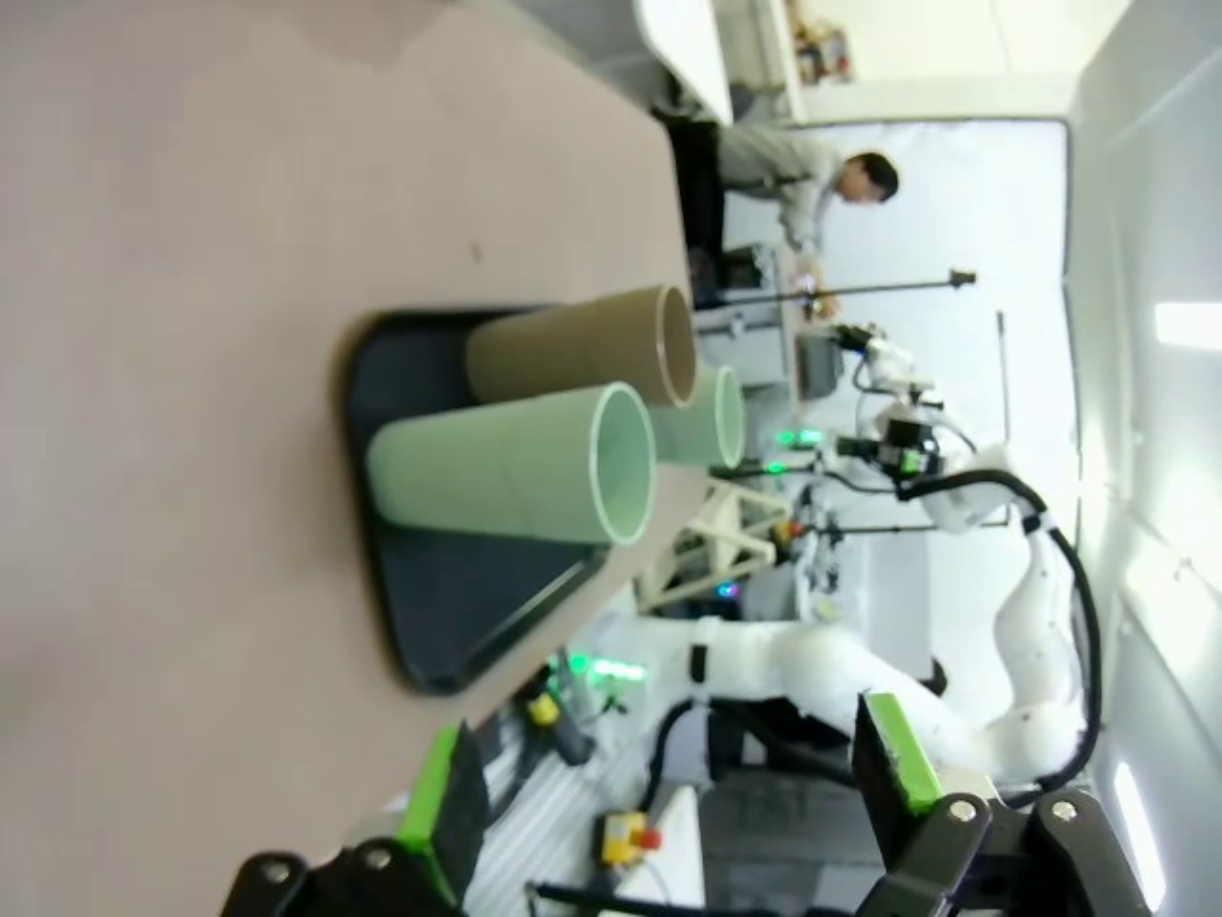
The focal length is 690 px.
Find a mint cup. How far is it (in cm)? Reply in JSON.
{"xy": [548, 467], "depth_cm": 30.8}
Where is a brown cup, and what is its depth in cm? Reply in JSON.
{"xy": [634, 339], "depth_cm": 35.8}
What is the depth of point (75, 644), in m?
0.219
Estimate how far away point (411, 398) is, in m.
0.404
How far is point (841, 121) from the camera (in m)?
3.238
